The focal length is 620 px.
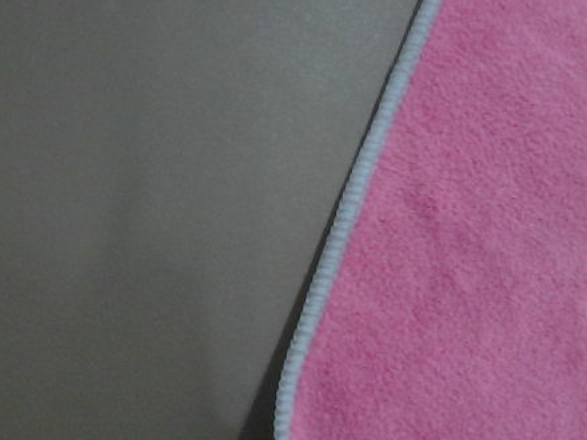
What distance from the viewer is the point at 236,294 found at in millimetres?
170

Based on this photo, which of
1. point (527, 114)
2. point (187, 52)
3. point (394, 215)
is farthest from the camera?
point (527, 114)

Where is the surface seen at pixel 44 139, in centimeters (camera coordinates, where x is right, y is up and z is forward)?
(-6.1, 2.0, 14.7)

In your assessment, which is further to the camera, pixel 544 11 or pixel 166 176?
pixel 544 11

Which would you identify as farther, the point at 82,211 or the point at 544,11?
the point at 544,11

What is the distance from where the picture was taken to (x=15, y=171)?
0.143 m

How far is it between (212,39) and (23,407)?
10.6 cm

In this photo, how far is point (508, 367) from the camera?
211mm

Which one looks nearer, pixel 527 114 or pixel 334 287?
pixel 334 287

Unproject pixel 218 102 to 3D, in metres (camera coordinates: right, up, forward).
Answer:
(-0.021, 0.033, 0.170)

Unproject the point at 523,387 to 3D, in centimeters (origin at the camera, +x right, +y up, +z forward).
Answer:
(7.6, -5.6, 21.4)

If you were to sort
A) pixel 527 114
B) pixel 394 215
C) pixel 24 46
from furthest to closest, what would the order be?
pixel 527 114 → pixel 394 215 → pixel 24 46

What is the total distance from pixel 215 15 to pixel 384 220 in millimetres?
79

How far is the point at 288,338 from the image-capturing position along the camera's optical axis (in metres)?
0.177

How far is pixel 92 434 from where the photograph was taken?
149mm

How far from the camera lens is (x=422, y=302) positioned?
196mm

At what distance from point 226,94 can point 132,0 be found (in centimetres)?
3.5

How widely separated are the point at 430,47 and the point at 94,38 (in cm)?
11.0

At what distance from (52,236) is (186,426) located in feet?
0.196

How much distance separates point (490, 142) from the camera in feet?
0.707

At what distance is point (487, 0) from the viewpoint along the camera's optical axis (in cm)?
22.0

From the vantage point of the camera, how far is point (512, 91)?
0.728 feet
